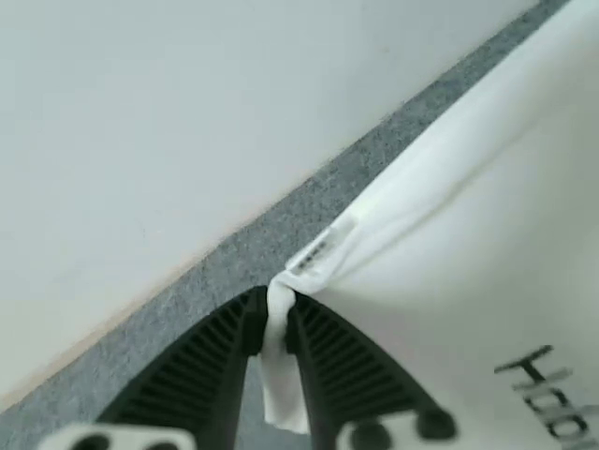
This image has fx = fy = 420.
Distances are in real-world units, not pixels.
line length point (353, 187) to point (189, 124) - 12.1 cm
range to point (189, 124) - 27.7 cm
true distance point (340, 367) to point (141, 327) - 31.3 cm
